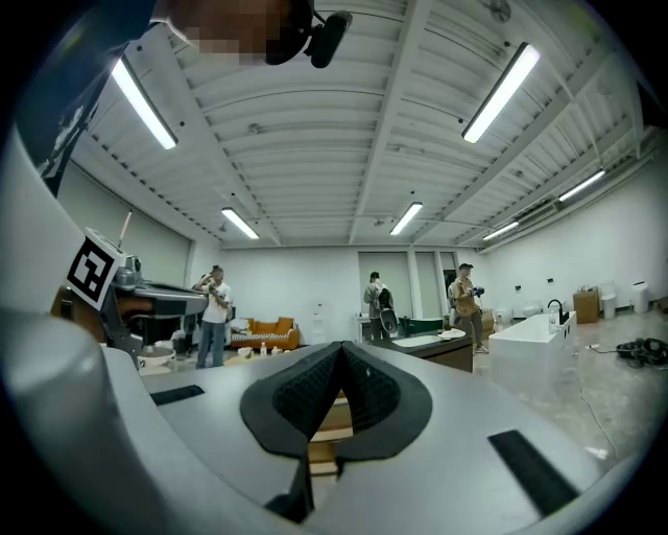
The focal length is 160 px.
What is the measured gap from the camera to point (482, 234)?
3.77m

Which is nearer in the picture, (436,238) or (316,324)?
(316,324)

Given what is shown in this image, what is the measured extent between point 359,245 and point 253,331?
11.708ft

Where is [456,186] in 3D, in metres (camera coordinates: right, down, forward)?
(1.969, -1.387, 2.187)

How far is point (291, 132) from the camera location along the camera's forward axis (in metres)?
1.37

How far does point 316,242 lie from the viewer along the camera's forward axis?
4172 millimetres

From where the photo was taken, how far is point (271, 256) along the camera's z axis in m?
4.17

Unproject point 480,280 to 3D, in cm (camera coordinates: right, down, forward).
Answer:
(476.7, 46.2, 439.1)

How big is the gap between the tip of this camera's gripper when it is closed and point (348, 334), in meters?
4.07

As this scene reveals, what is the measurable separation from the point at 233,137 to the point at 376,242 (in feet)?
12.48

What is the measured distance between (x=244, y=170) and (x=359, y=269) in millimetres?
3445

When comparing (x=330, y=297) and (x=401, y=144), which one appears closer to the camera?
(x=401, y=144)

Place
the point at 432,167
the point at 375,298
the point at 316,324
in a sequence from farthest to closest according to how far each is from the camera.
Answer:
1. the point at 316,324
2. the point at 375,298
3. the point at 432,167

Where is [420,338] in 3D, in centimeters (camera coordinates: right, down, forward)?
(71.5, 65.0, 129.1)

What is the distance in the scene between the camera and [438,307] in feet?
14.04

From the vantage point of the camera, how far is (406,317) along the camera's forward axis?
162.99 inches

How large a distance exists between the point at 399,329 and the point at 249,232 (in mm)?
4159

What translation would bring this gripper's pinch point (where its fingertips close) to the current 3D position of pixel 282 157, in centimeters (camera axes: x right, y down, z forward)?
(-74.8, -144.2, 158.3)

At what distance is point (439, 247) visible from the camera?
180.76 inches

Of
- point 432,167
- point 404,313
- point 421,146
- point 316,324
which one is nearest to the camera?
point 421,146

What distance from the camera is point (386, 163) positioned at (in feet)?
6.11

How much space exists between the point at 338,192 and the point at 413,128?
146.7cm

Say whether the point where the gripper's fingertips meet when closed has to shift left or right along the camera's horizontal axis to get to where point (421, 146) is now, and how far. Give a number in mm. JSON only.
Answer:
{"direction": "right", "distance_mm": 985}

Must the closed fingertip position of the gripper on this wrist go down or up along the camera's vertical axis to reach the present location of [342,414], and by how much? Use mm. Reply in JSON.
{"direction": "down", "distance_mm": 831}

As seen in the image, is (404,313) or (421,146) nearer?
(421,146)

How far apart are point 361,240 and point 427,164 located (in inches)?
103.34

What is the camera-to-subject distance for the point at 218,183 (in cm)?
192.1
